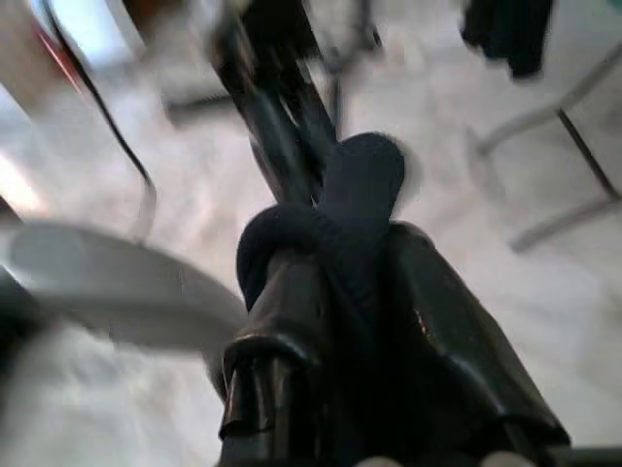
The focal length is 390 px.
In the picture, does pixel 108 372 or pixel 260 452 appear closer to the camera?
pixel 260 452

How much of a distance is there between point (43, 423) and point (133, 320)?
87.1 centimetres

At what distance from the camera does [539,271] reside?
94.4 cm

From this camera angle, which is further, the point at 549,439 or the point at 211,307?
the point at 211,307

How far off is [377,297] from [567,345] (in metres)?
0.962

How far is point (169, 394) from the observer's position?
36.01 inches

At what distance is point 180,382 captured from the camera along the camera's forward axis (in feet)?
3.048

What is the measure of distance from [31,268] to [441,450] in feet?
0.922

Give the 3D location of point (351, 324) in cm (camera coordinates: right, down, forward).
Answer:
(0.7, 1.7, 7.0)

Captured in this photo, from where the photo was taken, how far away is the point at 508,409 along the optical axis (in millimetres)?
81

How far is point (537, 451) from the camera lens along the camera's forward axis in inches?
2.98

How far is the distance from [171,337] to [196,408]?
0.641 meters

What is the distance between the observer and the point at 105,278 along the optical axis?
0.929 feet

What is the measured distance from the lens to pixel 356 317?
0.230 feet

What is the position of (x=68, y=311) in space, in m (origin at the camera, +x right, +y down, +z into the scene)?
(-0.173, 0.059, 0.278)

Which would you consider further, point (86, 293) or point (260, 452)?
point (86, 293)

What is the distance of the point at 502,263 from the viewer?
0.982 metres

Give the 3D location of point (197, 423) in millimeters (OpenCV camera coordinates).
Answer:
(-249, 429, 858)

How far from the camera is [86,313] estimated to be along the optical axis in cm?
28.3

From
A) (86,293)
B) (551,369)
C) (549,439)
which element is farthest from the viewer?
(551,369)

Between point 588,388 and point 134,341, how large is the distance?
2.880 ft

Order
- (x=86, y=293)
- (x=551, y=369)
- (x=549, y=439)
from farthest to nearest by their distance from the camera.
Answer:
(x=551, y=369), (x=86, y=293), (x=549, y=439)
